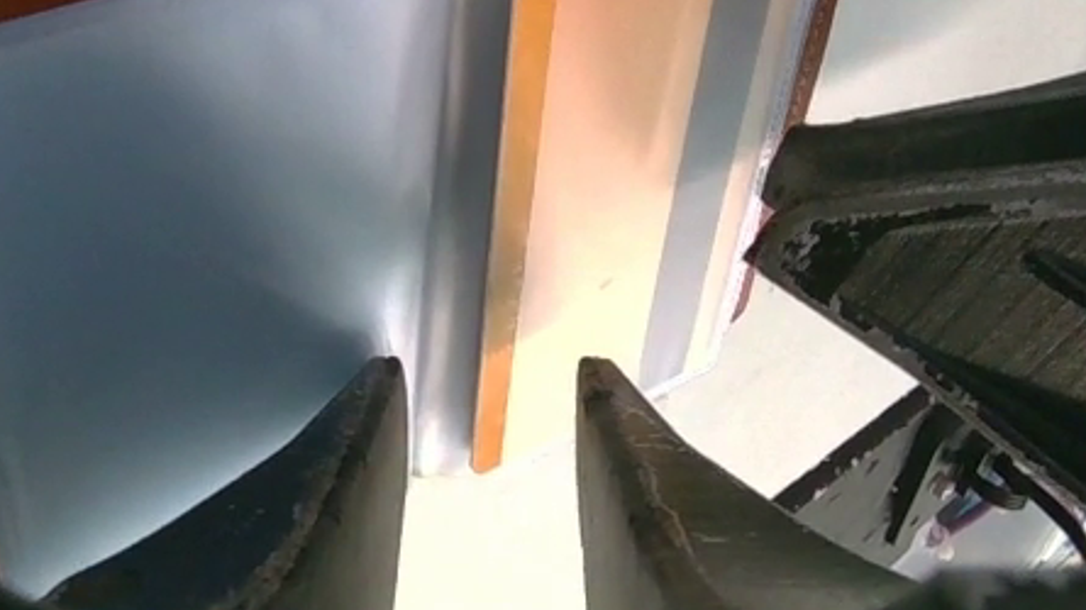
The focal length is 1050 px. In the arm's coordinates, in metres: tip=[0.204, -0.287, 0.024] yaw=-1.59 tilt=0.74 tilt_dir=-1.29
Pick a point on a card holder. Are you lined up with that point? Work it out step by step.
Card holder: at (396, 140)
Where the gripper would land if lowered vertically: (469, 365)
Gap right in the image ~ -0.007 m
Gap up in the image ~ 0.039 m
Image right, in the arm's axes = (cos(yaw), sin(yaw)) = (cos(-1.59), sin(-1.59)) = (-0.019, -1.000)
Image up, in the arm's axes = (-sin(yaw), cos(yaw)) = (1.000, -0.019)
Move = gap right * image right + gap up * image up = -0.007 * (-0.019, -1.000) + 0.039 * (1.000, -0.019) = (0.039, 0.006) m
Target = tip + move = (0.204, -0.287) + (0.039, 0.006) = (0.243, -0.281) m
Length of the move = sqrt(0.039**2 + 0.006**2) = 0.039 m
Lined up (within 0.02 m)? 0.039 >= 0.02, so no
